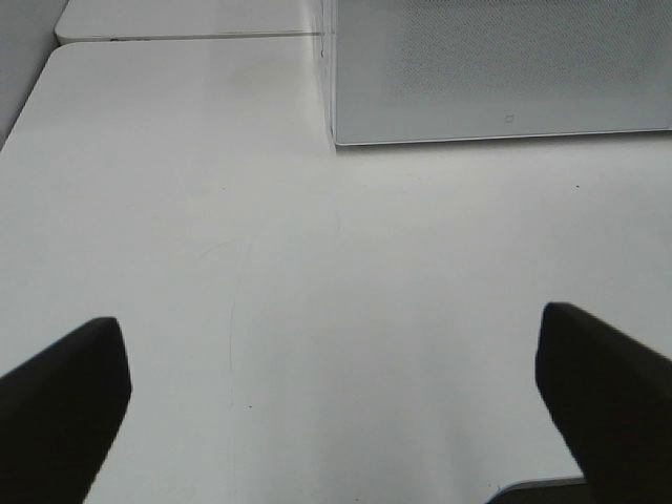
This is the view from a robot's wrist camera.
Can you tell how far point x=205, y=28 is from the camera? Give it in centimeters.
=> Looks like 68.6 centimeters.
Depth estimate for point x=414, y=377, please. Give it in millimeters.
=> It's 386 millimeters away.
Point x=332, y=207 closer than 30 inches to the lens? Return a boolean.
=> True
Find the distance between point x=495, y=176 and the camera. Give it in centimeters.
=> I'd say 51.9 centimeters.
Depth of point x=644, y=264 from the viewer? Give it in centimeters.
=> 45.2 centimeters.
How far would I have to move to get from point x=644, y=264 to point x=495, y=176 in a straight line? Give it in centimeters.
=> It comes to 15.1 centimeters.
